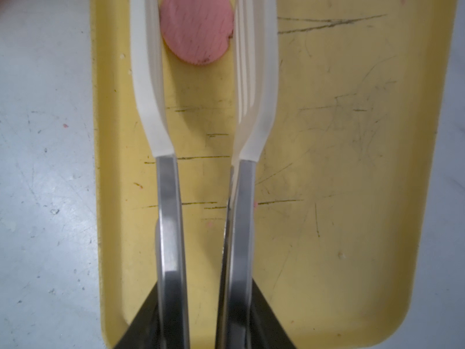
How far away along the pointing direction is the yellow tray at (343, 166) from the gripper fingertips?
approx. 6.5 centimetres
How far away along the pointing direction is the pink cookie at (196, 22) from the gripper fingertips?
approx. 7.1 centimetres
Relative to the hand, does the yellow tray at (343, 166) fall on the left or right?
right
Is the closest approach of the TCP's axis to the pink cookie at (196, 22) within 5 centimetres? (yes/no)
no
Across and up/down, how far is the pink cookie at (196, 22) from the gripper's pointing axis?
0.6 centimetres left, 11.0 centimetres up
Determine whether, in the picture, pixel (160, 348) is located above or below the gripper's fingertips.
below
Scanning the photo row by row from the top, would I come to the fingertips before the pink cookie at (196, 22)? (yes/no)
no
